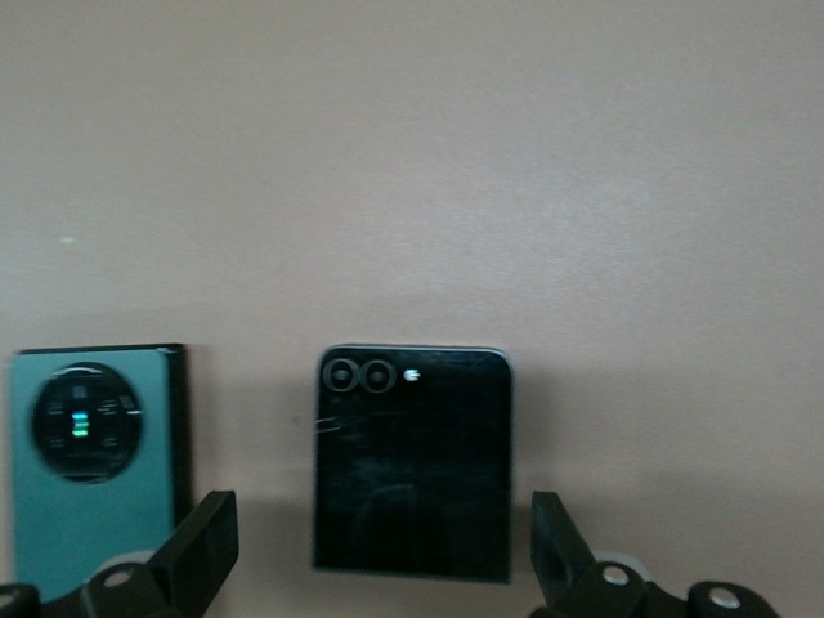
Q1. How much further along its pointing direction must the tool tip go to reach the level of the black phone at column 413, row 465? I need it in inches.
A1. 0.5 in

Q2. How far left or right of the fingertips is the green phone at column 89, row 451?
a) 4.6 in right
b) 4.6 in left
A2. b

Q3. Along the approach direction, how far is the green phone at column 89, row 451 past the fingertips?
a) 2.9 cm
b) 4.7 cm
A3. a

